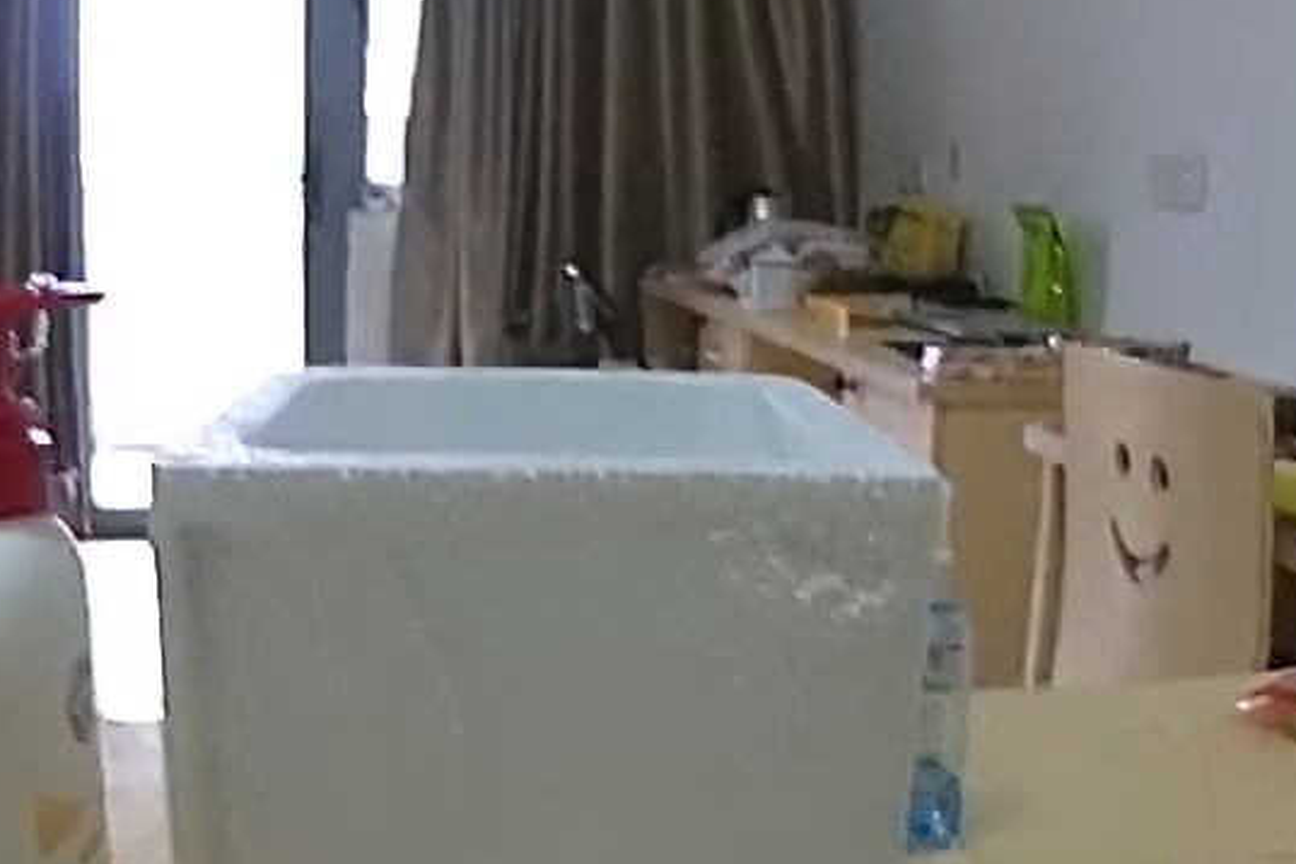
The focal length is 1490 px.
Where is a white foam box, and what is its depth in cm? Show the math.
Position in the image: (541, 676)
Edge pixels: (169, 735), (909, 746)
Span in the image = sqrt((909 - 169)^2 + (746 - 735)^2) = 740 px
Actual span: about 16.7 cm
Distance from the camera = focal length * actual span / span in the image = 1490 * 16.7 / 740 = 33.6 cm
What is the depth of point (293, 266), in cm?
383.9
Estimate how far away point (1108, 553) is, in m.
1.237
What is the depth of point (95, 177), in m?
3.718
